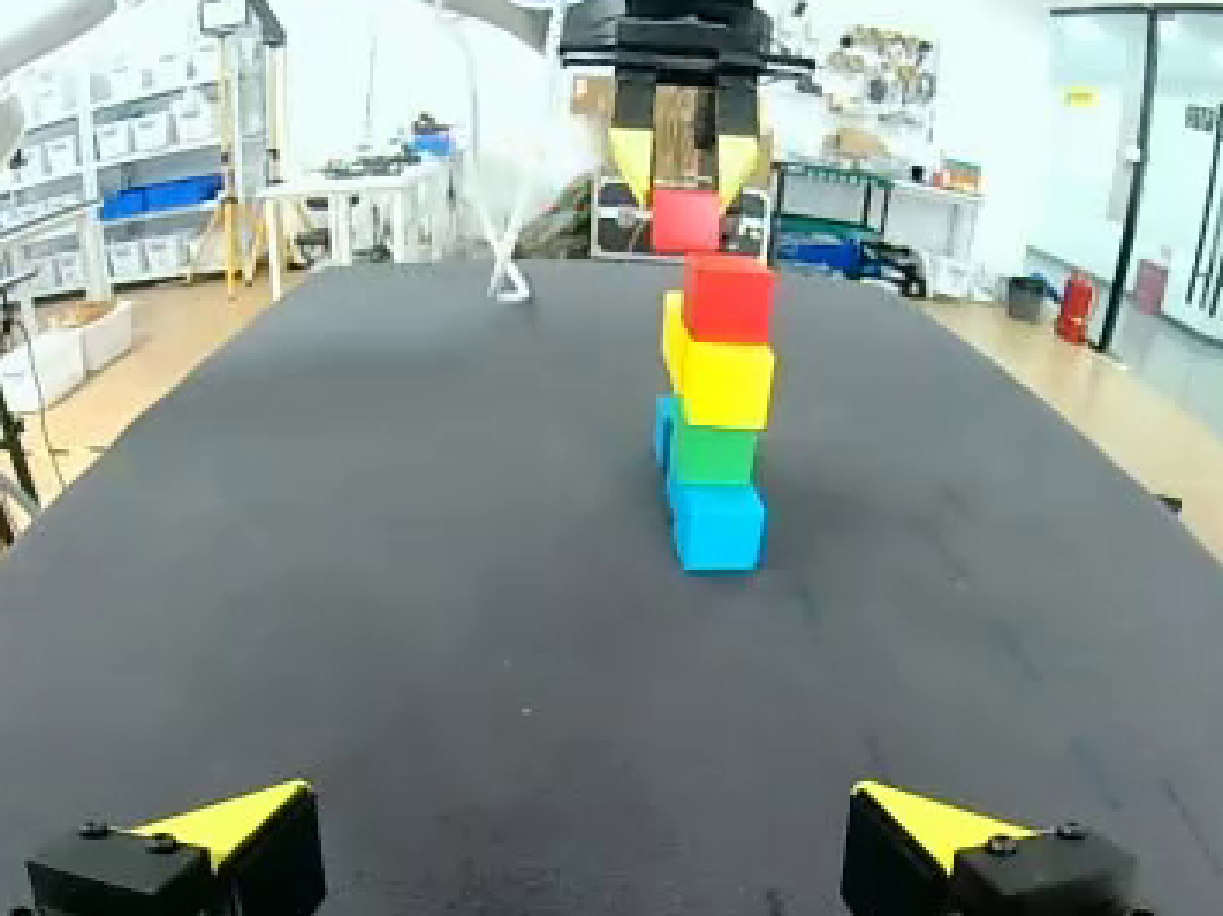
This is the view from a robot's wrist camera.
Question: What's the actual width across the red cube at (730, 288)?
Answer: about 3.3 cm

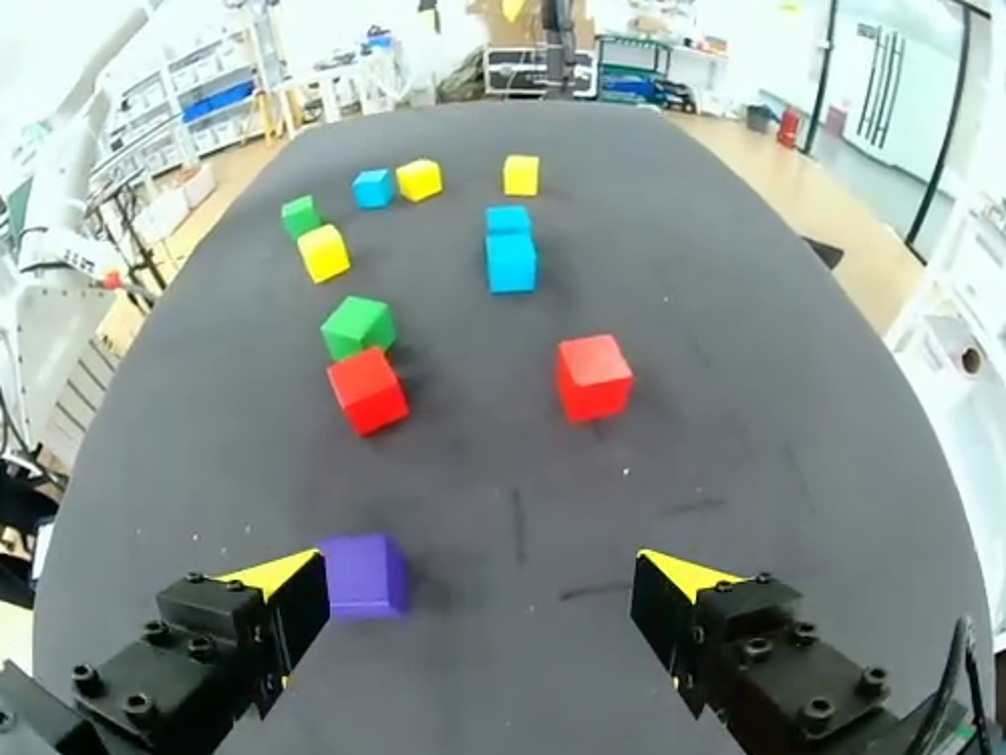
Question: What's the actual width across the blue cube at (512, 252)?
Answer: about 3.3 cm

